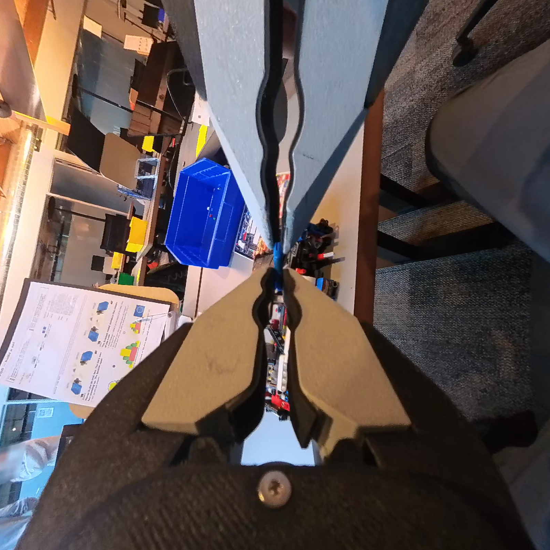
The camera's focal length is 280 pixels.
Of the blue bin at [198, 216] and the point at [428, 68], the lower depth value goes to the blue bin at [198, 216].
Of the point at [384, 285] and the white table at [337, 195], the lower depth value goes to the white table at [337, 195].
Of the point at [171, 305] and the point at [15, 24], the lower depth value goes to the point at [171, 305].
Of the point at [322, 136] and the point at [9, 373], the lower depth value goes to the point at [322, 136].
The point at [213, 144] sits 660 mm from the camera.
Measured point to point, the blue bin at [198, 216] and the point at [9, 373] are 657 mm apart.
